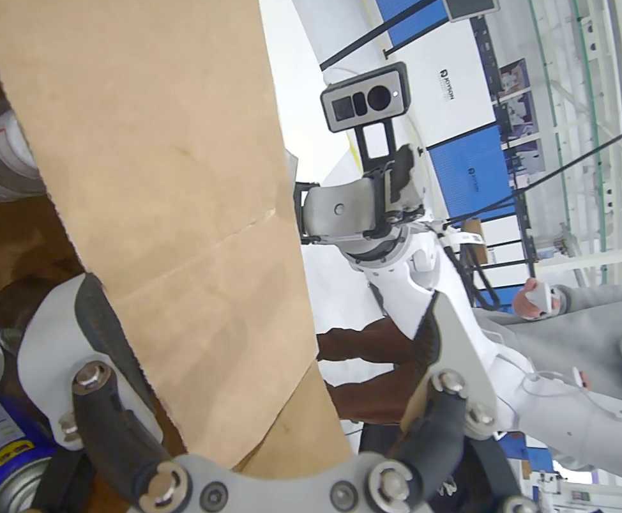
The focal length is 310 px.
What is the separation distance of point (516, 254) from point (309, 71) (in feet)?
12.893

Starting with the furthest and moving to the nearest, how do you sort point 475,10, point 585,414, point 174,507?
point 475,10 → point 585,414 → point 174,507

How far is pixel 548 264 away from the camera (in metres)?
5.078

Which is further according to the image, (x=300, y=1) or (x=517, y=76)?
(x=517, y=76)

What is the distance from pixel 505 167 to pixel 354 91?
14.267 ft

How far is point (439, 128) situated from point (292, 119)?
13.376 ft

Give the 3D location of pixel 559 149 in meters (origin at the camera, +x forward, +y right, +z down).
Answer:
(4.909, 3.866, -1.673)

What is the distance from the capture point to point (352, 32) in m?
3.347

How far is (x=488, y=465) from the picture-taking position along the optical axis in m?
0.074

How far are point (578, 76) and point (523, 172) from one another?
146.7cm

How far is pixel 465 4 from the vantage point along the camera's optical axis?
175.6 cm

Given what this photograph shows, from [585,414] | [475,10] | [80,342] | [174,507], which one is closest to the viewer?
[174,507]

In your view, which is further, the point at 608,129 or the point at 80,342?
the point at 608,129

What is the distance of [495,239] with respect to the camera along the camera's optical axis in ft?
12.375

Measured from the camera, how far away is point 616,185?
180.58 inches

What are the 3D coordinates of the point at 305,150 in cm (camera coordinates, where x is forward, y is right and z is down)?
(59.9, -1.1, -20.2)

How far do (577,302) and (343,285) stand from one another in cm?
137.9

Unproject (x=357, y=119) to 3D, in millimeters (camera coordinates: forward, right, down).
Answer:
(263, 38, -113)

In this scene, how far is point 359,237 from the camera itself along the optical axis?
232 millimetres

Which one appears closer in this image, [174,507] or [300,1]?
[174,507]

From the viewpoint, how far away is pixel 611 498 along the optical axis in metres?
3.500

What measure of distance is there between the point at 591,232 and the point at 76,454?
6.815 metres

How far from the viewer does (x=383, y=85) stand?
244 millimetres
